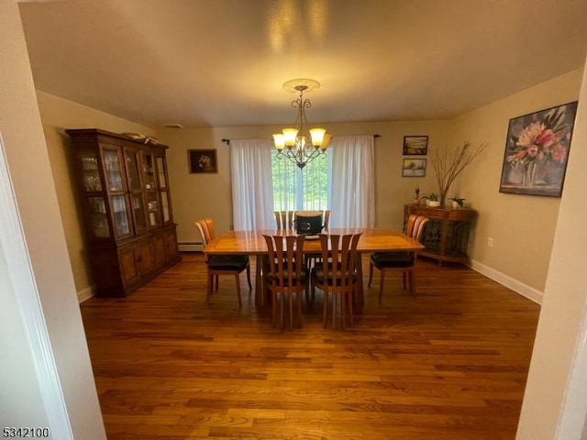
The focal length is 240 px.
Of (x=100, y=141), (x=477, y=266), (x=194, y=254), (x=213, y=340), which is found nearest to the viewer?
(x=213, y=340)

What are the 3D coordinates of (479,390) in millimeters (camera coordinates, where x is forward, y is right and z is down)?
(1591, 1231, 1134)

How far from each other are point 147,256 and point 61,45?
249 centimetres

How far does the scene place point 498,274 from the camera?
3143 millimetres

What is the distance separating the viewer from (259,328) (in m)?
2.31

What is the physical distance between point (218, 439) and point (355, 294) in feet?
5.93

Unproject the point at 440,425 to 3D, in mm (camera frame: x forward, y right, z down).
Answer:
(1379, 846, 1183)

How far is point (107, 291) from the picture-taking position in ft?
9.63

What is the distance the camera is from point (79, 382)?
3.27 ft

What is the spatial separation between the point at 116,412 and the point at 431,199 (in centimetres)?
440

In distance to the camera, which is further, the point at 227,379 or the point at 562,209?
the point at 227,379

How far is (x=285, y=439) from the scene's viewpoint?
132cm

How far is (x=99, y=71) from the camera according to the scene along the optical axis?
200 cm

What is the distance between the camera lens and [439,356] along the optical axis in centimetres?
190

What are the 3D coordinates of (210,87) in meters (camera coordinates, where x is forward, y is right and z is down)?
(2.44, -0.84, -1.35)

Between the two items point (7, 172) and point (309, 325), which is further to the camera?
point (309, 325)

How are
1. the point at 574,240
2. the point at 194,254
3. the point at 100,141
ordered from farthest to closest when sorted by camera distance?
the point at 194,254, the point at 100,141, the point at 574,240

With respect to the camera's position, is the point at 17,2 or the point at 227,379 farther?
the point at 227,379

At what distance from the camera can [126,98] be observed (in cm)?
267

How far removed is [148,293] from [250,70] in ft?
9.26

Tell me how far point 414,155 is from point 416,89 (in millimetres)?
1732

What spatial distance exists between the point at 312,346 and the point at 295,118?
10.5ft

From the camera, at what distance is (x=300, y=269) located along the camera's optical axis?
2242 millimetres
